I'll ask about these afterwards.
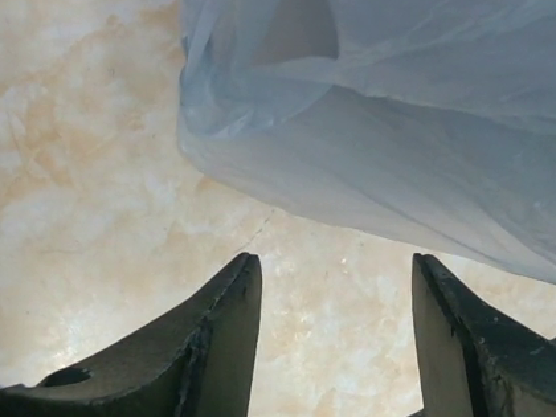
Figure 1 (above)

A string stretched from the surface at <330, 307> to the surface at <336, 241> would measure 4.0 cm.
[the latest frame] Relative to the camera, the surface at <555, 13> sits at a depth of 8.1 cm.
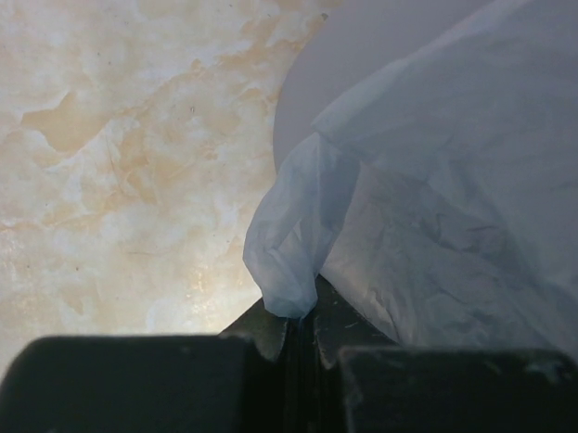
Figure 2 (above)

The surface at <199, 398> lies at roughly 3.3 cm from the camera.
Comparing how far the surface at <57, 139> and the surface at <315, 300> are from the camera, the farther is the surface at <57, 139>.
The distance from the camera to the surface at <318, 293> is 10.9 cm.
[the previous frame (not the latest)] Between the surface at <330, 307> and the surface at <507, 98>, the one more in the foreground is the surface at <507, 98>.
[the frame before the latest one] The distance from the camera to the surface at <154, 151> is 30.4 cm.
